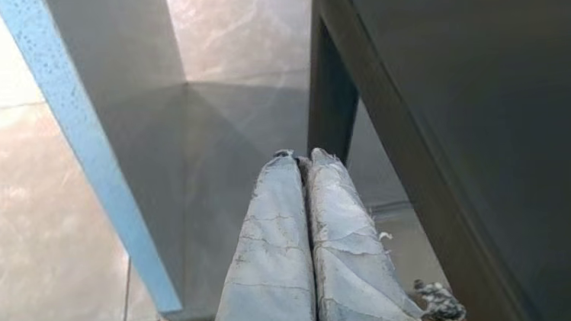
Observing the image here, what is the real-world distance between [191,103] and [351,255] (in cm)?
112.3

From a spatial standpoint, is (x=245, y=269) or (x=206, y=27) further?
(x=206, y=27)

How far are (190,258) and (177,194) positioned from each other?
0.396 feet

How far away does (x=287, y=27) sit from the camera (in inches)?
54.51

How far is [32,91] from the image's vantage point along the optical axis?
1231mm

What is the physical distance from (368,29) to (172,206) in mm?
581

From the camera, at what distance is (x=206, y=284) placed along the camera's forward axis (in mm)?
856

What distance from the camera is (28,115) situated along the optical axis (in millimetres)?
1170

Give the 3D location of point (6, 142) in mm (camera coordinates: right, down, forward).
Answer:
(-646, -44, 1110)

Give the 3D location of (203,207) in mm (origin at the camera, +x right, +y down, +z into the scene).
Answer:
(-162, 92, 973)

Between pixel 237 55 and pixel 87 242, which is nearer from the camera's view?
pixel 87 242

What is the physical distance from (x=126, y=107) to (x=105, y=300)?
1.323ft

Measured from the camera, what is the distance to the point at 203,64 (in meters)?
1.285

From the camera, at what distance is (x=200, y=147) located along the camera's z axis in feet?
3.559

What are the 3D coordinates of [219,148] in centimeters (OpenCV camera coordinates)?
(-14.5, -2.6, 108.1)

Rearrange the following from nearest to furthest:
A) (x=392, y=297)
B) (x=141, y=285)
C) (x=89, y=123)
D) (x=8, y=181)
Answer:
(x=392, y=297)
(x=89, y=123)
(x=141, y=285)
(x=8, y=181)

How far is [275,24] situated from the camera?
55.02 inches

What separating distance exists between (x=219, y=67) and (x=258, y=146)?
11.90 inches

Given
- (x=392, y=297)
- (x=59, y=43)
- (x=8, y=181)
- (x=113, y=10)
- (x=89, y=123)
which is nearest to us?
(x=392, y=297)

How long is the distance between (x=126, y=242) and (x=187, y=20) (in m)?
0.931

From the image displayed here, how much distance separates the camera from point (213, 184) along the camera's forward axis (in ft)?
3.323

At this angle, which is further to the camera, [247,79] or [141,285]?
[247,79]

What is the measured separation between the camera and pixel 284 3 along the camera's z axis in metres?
1.468
